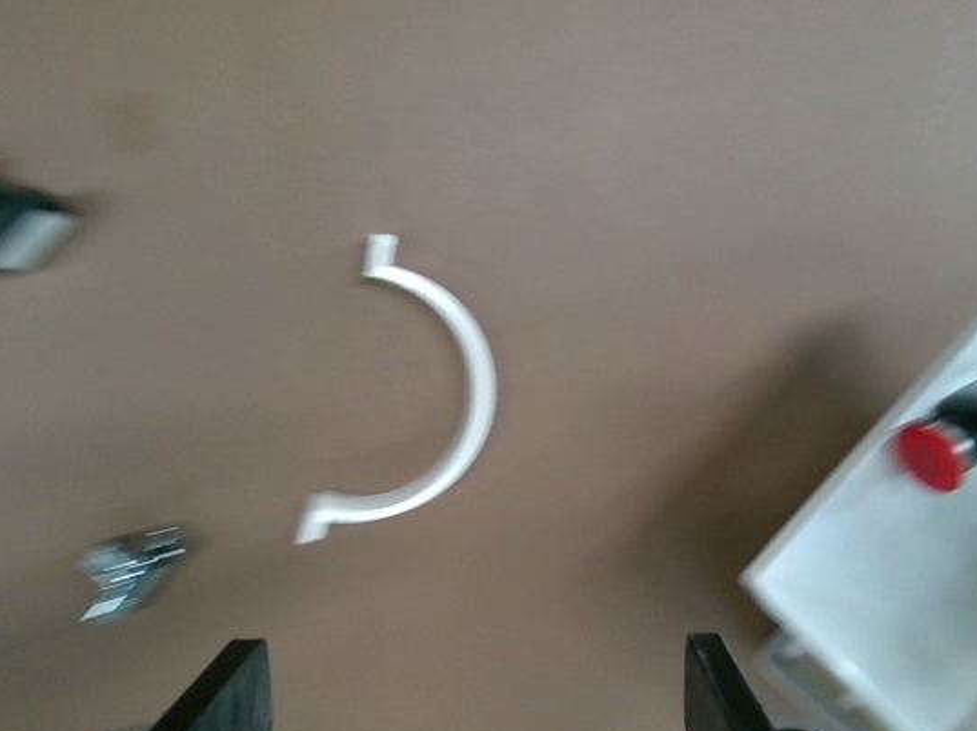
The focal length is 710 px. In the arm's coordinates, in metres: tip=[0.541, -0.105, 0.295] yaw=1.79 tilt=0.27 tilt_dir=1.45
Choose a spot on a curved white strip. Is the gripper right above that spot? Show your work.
Curved white strip: pixel (328, 510)
Going straight down, the gripper lands at: (390, 405)
Error right in the picture ≈ -0.042 m
Error up in the picture ≈ -0.059 m
Picture right, in the arm's axes = (cos(yaw), sin(yaw)) = (cos(1.79), sin(1.79)) = (-0.217, 0.976)
Picture up, in the arm's axes = (-sin(yaw), cos(yaw)) = (-0.976, -0.217)
Move = error right × picture right + error up × picture up = -0.042 × (-0.217, 0.976) + (-0.059) × (-0.976, -0.217) = (0.067, -0.028) m
Goal = tip + move = (0.541, -0.105) + (0.067, -0.028) = (0.608, -0.133) m
Distance to move = √(0.067² + (-0.028)²) = 0.073 m
Lined up (within 0.02 m)? 0.073 ≥ 0.02, so no
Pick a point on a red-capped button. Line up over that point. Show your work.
Red-capped button: pixel (930, 451)
Going straight down, the gripper lands at: (390, 405)
Error right in the picture ≈ 0.268 m
Error up in the picture ≈ -0.014 m
Picture right, in the arm's axes = (cos(yaw), sin(yaw)) = (cos(1.79), sin(1.79)) = (-0.217, 0.976)
Picture up, in the arm's axes = (-sin(yaw), cos(yaw)) = (-0.976, -0.217)
Move = error right × picture right + error up × picture up = 0.268 × (-0.217, 0.976) + (-0.014) × (-0.976, -0.217) = (-0.044, 0.265) m
Goal = tip + move = (0.541, -0.105) + (-0.044, 0.265) = (0.497, 0.160) m
Distance to move = √((-0.044)² + 0.265²) = 0.269 m
Lined up before the move (within 0.02 m)? 0.269 ≥ 0.02, so no
